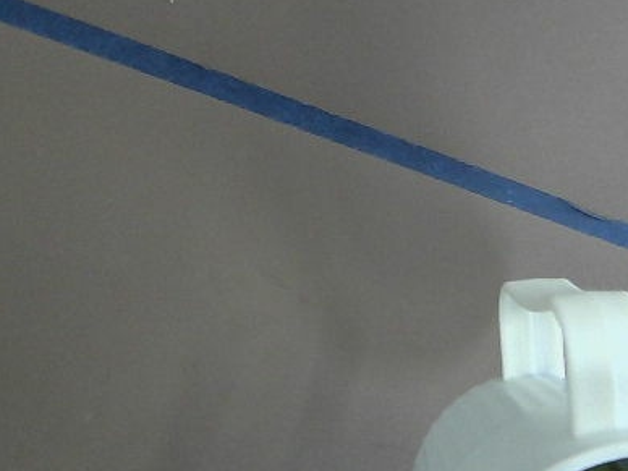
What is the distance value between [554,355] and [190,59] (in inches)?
6.76

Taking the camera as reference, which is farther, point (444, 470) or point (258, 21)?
point (258, 21)

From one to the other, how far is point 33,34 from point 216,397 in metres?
0.152

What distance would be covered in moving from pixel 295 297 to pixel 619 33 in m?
0.166

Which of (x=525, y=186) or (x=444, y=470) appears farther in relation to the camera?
(x=525, y=186)

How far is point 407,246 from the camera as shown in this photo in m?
0.298

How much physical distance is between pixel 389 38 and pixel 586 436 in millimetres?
185

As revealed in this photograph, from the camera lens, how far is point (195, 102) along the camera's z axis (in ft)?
0.943

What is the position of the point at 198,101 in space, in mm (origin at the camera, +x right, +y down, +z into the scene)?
(-43, -50, 287)

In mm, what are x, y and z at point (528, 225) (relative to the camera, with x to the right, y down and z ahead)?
(87, -4, 299)

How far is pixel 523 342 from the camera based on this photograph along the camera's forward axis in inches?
8.15

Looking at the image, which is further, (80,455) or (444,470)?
(80,455)

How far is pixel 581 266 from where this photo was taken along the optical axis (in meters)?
0.302

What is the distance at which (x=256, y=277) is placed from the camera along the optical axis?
0.298 m

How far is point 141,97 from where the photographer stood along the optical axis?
0.940ft

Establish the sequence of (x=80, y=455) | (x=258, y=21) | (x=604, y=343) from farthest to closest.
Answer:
(x=80, y=455) → (x=258, y=21) → (x=604, y=343)

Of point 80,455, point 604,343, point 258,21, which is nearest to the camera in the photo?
point 604,343

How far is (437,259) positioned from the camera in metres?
0.300

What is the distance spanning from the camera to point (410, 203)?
29.6 cm

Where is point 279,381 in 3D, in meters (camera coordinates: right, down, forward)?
(-0.014, 0.058, 0.304)

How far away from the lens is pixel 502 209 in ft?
0.977

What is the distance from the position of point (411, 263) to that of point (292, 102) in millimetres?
79

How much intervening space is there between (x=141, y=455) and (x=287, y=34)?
17.4 centimetres
